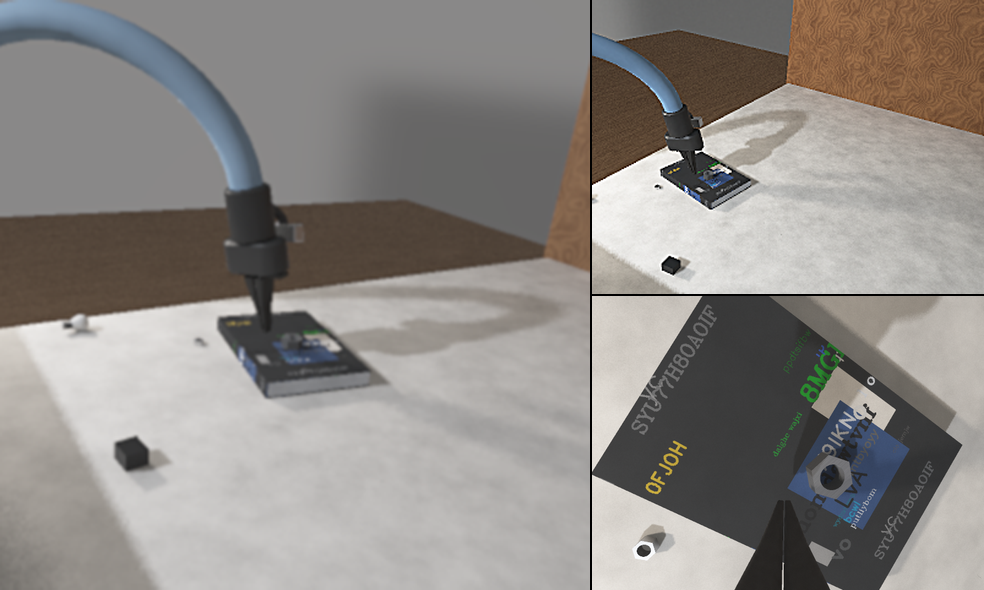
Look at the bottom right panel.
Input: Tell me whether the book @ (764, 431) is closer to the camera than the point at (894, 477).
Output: Yes.
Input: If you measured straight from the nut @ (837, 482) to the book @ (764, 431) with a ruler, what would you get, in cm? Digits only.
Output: 6.0
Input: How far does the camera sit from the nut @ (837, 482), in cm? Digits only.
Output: 13.4
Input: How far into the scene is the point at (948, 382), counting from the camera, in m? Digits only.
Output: 0.178
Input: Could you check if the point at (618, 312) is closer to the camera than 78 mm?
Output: No.
